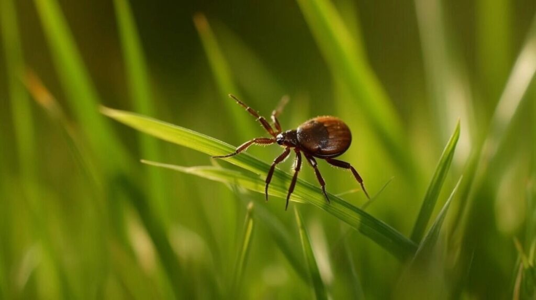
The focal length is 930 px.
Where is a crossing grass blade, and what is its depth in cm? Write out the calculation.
Position in the image: (278, 180)
Endpoints: (103, 108), (416, 249)
Size in pixels = √((416 - 103)² + (249 - 108)²) = 343 px
Actual size ≈ 1.6 cm
Depth = focal length · actual size / size in pixels = 930 · 1.6 / 343 = 4.3 cm
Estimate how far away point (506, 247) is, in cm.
5.2
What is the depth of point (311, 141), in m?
0.06
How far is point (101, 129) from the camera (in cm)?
5.2
